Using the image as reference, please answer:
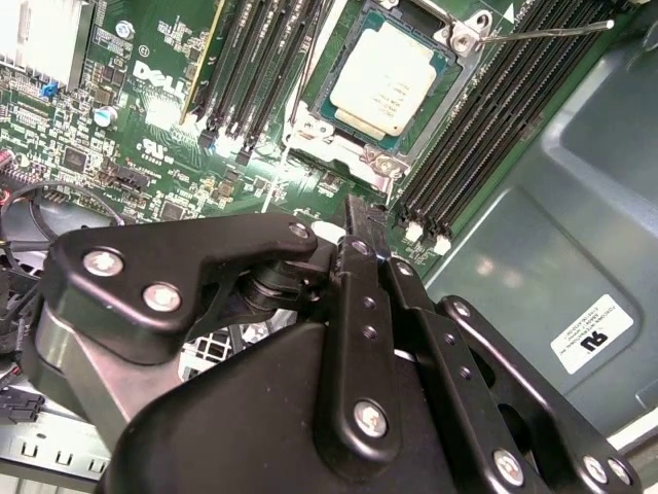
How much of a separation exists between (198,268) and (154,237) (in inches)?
0.45

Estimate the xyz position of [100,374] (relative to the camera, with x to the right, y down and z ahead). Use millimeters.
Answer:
(-36, 20, 63)

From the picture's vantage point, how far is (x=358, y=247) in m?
0.124

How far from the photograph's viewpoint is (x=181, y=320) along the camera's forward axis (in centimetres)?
6.8

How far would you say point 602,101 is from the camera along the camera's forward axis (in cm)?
19.7

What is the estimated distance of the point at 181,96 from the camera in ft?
0.684

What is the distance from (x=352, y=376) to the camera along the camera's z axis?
70mm

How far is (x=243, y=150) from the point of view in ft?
0.726

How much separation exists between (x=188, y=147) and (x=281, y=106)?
57 mm

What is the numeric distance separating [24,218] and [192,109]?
0.436ft

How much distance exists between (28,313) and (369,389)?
0.648 feet

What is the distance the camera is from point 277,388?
6.9cm

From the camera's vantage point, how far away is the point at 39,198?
233 millimetres

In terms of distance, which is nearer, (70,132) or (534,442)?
(534,442)

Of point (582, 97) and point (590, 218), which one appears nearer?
point (590, 218)

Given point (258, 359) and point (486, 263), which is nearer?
point (258, 359)

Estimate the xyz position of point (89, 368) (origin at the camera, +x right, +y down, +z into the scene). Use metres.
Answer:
(-0.038, 0.020, 0.065)

